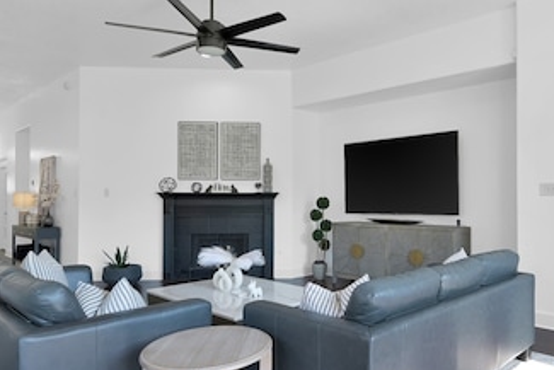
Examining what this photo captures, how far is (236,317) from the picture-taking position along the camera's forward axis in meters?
3.03

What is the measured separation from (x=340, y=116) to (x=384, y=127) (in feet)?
2.74

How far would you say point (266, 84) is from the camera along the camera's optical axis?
6663 millimetres

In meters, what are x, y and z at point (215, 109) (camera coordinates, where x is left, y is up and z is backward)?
(0.82, 1.07, -6.68)

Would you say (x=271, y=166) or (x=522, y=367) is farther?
(x=271, y=166)

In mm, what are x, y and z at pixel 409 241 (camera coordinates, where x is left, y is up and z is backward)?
(-1718, -720, -5470)

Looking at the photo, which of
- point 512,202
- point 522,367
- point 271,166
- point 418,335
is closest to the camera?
point 418,335

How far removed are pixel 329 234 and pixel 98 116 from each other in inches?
145

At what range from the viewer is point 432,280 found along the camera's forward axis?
228cm

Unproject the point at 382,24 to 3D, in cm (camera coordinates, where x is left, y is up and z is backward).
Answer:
(-118, 175, -480)

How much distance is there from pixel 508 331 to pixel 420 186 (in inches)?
119

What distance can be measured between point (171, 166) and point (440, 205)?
3.81m

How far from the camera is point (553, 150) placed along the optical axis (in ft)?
12.2

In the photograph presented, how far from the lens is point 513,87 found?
4.71 meters

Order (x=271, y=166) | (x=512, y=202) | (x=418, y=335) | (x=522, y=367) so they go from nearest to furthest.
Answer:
(x=418, y=335) < (x=522, y=367) < (x=512, y=202) < (x=271, y=166)

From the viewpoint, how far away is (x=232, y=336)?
2.19m

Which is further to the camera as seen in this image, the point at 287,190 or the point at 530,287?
the point at 287,190

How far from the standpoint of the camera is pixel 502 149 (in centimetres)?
485

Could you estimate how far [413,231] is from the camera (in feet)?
17.9

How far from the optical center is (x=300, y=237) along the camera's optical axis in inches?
266

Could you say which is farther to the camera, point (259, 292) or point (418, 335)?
point (259, 292)

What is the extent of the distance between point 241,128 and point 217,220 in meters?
1.37

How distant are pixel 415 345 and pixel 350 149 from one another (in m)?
4.63
